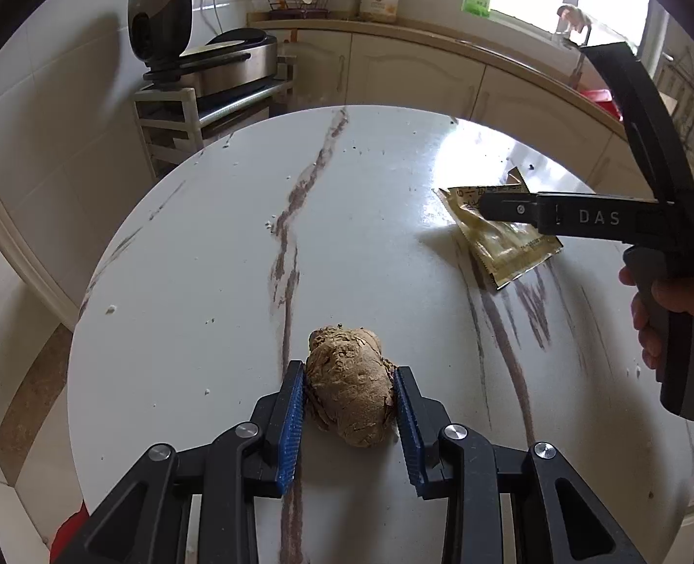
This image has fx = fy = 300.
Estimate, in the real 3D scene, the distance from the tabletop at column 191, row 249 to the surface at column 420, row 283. 0.146 m
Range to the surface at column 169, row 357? 0.137 m
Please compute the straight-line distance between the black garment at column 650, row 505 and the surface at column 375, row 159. This image doesn't seem to have a black garment in it.
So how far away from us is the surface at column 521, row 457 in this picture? 0.064 m
